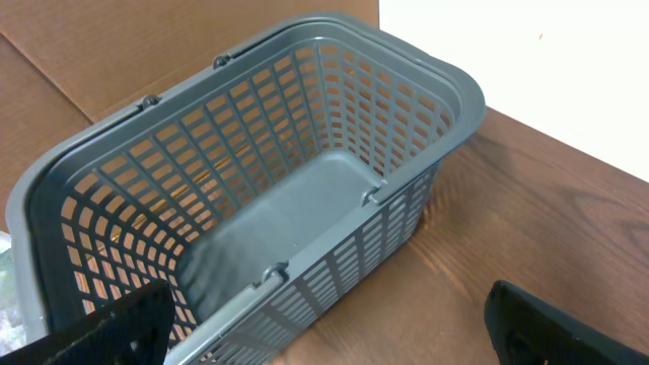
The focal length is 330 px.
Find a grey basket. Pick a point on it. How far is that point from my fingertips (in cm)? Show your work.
Where the fingertips would meet: pixel (323, 299), depth ≈ 9.5 cm
Grey basket: pixel (241, 191), depth ≈ 54.8 cm
Ahead = object depth - fingertip depth = 54.8 - 9.5 = 45.3 cm
Right of the fingertips ≈ -14.0 cm
Down from the fingertips ≈ -2.0 cm
Distance = √(ahead² + right² + down²) = √(45.3² + (-14.0)² + (-2.0)²) = 47.5 cm
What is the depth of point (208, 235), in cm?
56.1
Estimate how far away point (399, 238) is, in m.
0.458
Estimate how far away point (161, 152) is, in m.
0.409
